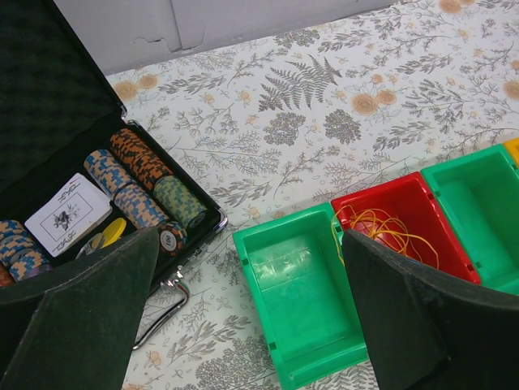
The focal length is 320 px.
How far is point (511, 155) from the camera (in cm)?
39.6
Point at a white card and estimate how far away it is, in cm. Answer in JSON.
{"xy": [79, 206], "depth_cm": 41.3}
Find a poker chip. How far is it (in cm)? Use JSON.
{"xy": [173, 195], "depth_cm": 40.3}
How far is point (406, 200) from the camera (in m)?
0.40
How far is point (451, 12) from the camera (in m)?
0.58
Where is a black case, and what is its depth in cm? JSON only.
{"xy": [62, 111], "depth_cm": 39.6}
